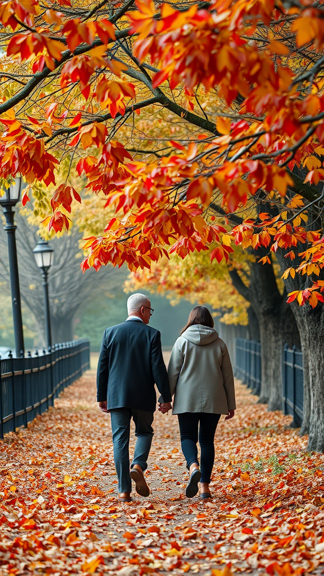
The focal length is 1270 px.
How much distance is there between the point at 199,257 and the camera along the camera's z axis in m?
27.5

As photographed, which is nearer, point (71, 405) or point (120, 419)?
point (120, 419)

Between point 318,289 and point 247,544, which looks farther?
point 318,289

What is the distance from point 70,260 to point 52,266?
3.39 feet

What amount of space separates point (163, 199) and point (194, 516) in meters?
3.31

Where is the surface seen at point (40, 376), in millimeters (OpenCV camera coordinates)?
(-2396, 1751, 25000)

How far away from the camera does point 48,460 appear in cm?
1648

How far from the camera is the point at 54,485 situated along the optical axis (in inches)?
531

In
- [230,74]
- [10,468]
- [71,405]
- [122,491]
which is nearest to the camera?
[230,74]

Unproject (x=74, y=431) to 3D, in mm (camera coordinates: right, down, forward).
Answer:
(-1584, 2592, 22906)

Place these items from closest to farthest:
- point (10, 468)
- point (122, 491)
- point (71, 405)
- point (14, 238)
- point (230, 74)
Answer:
point (230, 74), point (122, 491), point (10, 468), point (14, 238), point (71, 405)

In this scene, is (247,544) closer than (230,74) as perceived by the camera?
No

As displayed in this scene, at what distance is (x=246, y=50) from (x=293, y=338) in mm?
21121

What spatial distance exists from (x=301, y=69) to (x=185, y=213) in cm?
462

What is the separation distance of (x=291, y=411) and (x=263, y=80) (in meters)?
18.8

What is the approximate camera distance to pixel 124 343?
39.4 ft

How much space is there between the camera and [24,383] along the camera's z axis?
824 inches

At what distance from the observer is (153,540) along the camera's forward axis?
29.9 ft

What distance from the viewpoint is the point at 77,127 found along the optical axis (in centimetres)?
1108

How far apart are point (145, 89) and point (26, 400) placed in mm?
7760

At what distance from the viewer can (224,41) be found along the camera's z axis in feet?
20.6

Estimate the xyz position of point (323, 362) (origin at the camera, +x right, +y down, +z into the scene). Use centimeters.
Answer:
(205, 95, 1606)

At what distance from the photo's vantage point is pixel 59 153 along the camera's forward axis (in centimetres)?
1644
